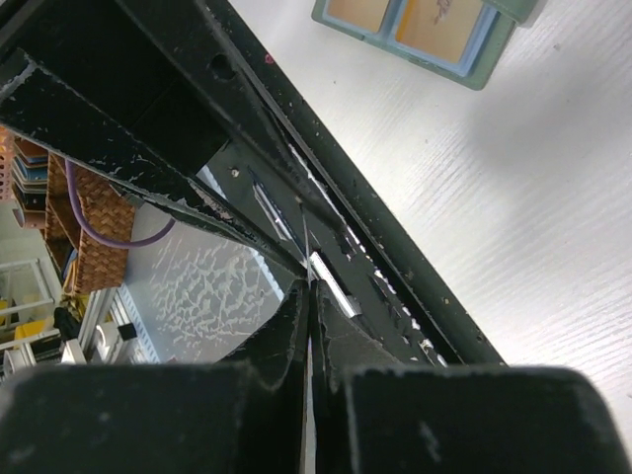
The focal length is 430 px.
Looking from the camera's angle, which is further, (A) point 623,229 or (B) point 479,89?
(B) point 479,89

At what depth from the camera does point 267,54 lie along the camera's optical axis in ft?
1.325

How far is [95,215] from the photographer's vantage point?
61.1 centimetres

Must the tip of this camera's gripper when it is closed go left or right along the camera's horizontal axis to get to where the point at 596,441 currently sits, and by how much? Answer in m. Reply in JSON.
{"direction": "right", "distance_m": 0.022}

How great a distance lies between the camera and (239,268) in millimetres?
488

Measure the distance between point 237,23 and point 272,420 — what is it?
0.449 meters

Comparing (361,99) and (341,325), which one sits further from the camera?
(361,99)

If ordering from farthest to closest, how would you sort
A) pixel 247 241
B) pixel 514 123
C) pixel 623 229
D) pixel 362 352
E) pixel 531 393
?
pixel 514 123 > pixel 623 229 > pixel 247 241 > pixel 362 352 > pixel 531 393

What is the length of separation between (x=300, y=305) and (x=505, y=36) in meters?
0.229

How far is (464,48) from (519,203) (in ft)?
0.337

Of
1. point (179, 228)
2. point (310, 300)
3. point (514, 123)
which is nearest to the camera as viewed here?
point (310, 300)

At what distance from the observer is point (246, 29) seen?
41.6cm

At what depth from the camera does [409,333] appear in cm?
34.1

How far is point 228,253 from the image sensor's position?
49.8cm

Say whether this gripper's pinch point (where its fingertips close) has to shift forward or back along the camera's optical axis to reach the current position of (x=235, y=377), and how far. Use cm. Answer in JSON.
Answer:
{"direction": "back", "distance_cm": 11.5}

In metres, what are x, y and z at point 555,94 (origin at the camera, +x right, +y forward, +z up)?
(0.137, 0.244, 0.082)

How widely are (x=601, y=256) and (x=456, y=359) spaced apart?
0.409 feet

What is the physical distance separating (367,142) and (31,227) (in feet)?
2.175

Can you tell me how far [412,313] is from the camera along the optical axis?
339 mm

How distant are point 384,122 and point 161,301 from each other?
47.2 centimetres

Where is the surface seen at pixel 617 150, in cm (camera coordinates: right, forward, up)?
(16.2, 22.8, 4.6)

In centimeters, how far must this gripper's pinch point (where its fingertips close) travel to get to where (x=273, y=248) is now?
2.8

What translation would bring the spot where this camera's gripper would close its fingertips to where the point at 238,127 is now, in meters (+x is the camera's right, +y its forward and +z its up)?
(-0.026, 0.004, 0.056)

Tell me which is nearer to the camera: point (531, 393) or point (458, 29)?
point (531, 393)

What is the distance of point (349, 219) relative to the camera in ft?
1.204

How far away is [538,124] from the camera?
0.828ft

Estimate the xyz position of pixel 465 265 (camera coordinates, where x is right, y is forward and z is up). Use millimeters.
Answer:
(105, 299, -20)
